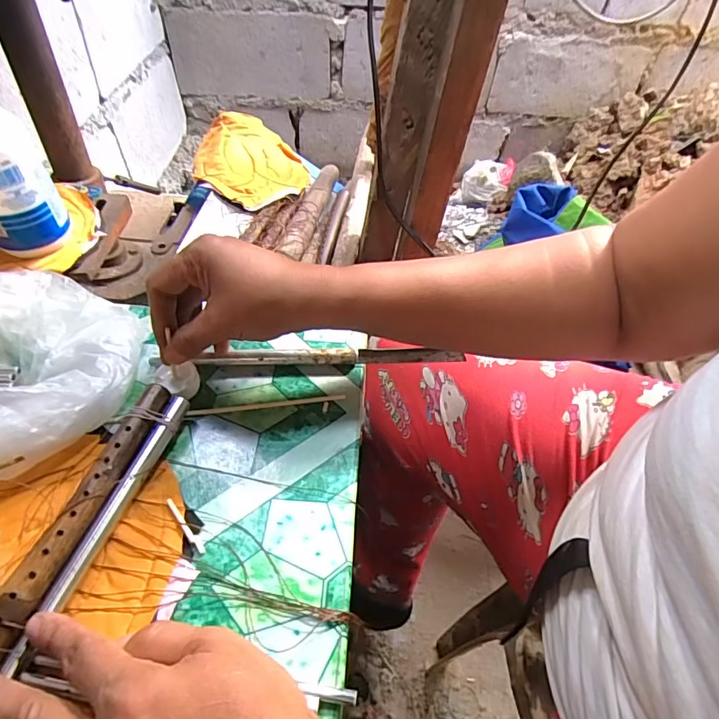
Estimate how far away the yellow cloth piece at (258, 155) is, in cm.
68.1
